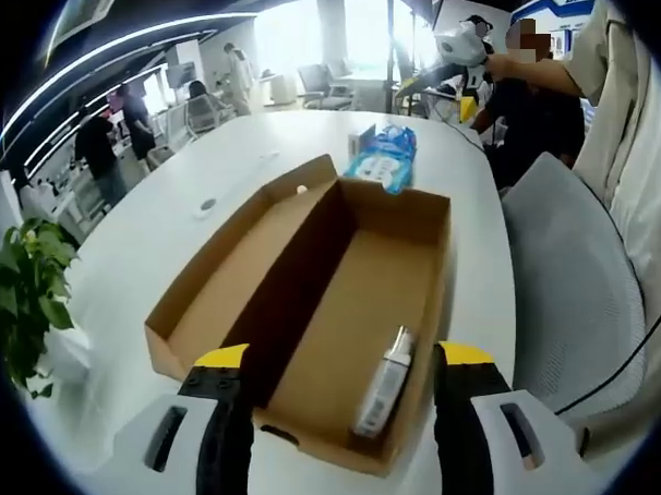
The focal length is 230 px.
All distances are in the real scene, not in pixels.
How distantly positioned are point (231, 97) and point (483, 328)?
12.704 ft

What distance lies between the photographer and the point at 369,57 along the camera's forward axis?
3.379 m

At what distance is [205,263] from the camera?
11.83 inches

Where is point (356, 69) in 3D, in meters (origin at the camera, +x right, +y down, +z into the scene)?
(0.407, -3.218, 3.230)

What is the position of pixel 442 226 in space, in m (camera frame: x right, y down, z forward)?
(0.146, -0.028, 0.276)

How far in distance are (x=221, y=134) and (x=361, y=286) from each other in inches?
37.04

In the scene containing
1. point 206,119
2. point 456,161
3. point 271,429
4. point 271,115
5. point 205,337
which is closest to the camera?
point 271,429

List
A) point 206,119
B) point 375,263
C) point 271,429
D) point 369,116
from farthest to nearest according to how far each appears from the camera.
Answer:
point 206,119 → point 369,116 → point 375,263 → point 271,429

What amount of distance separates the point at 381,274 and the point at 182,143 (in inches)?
104.24

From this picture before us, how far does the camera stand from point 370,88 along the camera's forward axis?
1.903 m

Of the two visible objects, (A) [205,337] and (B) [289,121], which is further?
(B) [289,121]

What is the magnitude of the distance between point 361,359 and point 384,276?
11.3 centimetres

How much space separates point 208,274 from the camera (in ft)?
0.992

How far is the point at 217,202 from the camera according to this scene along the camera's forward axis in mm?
463

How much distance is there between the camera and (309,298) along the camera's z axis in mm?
276

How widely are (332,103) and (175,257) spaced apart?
268.4 centimetres

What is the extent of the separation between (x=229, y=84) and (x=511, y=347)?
154.74 inches

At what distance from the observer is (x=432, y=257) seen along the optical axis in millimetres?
303

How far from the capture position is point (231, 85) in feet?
8.545

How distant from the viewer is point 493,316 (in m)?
0.230

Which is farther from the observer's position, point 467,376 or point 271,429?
point 271,429

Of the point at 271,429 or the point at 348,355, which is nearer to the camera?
the point at 271,429

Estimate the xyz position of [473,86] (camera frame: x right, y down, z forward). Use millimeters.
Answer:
(220, -254, 242)
